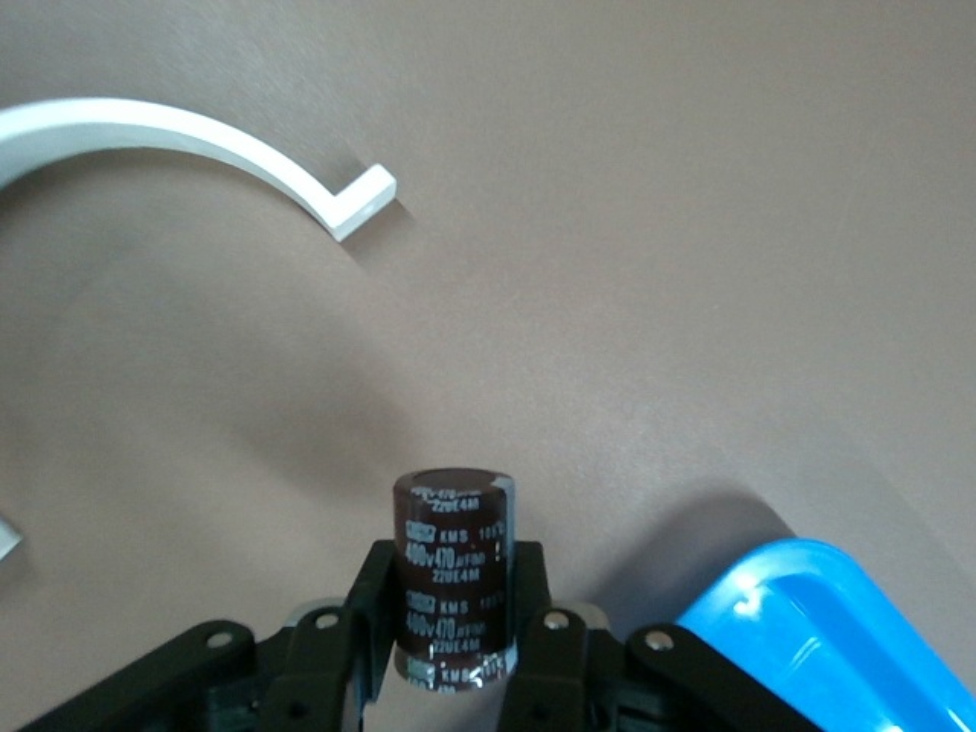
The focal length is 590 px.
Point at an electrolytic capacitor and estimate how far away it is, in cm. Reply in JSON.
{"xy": [453, 572], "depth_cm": 12.7}
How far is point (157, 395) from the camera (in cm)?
20.1
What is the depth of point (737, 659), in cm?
24.9
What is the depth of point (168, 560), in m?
0.21
